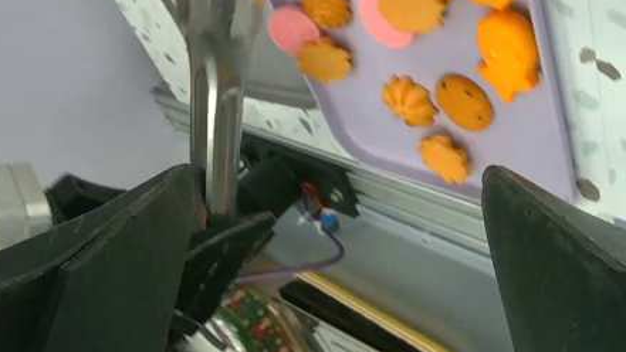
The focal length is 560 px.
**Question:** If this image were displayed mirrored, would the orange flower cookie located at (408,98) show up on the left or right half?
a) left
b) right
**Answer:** a

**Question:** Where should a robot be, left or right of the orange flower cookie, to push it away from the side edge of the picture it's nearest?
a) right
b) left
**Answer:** a

